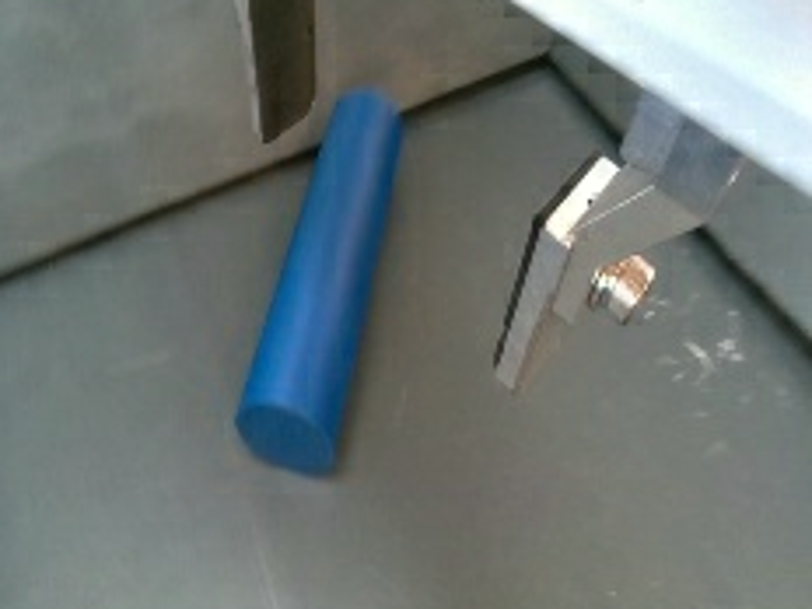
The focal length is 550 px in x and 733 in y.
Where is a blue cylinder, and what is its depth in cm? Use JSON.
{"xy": [292, 411], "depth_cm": 20.0}
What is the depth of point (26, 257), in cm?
28.1
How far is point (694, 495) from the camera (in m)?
0.22
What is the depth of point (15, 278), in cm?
28.5
